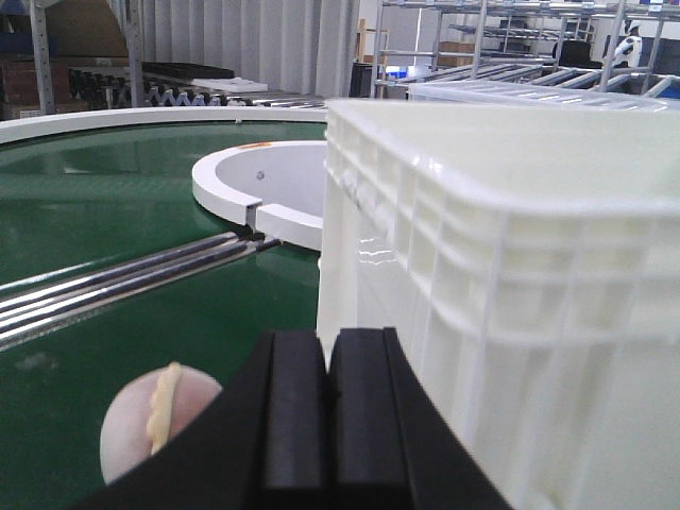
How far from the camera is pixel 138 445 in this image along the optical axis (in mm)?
291

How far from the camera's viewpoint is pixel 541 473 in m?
0.207

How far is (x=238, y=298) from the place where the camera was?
57.2cm

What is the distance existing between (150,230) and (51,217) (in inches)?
5.94

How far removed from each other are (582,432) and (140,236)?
0.625 m

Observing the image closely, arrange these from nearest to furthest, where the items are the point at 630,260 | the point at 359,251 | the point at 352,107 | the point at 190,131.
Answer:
1. the point at 630,260
2. the point at 359,251
3. the point at 352,107
4. the point at 190,131

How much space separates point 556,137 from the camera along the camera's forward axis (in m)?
0.470

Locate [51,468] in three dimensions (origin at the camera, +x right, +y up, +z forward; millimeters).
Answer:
(-177, -154, 343)

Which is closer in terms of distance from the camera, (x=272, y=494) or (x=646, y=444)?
(x=272, y=494)

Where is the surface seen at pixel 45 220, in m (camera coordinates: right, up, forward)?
(-0.398, 0.015, 0.751)

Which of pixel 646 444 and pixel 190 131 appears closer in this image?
pixel 646 444

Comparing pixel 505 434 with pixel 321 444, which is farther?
pixel 505 434

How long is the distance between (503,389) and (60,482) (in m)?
0.285

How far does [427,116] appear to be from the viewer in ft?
1.452

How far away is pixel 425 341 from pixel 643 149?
37.6cm

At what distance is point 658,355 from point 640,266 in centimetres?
4.3

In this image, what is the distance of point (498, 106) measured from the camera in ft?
1.489

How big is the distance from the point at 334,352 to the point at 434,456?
0.033 m

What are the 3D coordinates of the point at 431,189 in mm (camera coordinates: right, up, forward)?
(46, 18, 226)

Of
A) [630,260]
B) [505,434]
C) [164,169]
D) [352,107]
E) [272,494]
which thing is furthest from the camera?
[164,169]

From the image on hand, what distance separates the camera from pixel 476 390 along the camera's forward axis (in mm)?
209

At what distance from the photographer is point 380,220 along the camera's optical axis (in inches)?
11.58

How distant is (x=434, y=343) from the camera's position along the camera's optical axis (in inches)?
9.20
